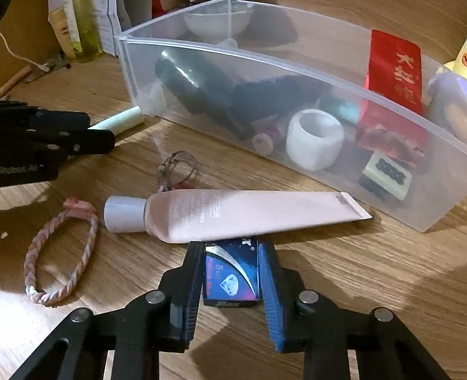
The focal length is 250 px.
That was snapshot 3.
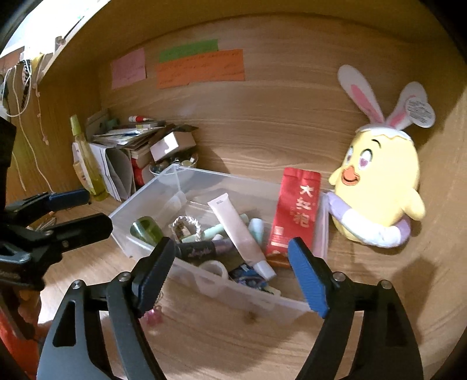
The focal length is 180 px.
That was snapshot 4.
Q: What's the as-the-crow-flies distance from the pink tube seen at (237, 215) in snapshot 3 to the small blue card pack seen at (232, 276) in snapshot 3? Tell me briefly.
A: Close to 3.1 cm.
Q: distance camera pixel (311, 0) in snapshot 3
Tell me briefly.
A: Roughly 26.8 cm.
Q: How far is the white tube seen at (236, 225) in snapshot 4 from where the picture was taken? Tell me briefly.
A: It's about 24.3 cm away.
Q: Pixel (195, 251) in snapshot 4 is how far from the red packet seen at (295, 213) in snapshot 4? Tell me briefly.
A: About 13.3 cm.
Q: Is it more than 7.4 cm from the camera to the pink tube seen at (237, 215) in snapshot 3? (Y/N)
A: Y.
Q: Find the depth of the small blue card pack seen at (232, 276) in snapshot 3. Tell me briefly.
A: It's 11.2 cm away.
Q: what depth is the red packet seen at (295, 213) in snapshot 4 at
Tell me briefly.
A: 22.4 cm or so.
